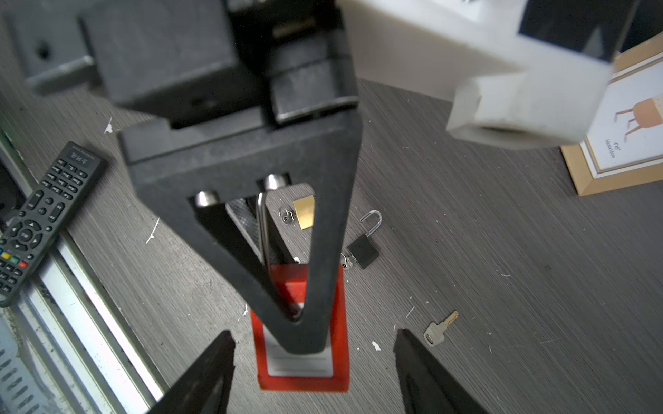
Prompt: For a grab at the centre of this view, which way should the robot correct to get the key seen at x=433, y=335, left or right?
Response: right

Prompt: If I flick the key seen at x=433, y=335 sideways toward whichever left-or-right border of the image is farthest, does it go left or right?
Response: left

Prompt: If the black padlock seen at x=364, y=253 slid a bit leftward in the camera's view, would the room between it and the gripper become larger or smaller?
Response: smaller

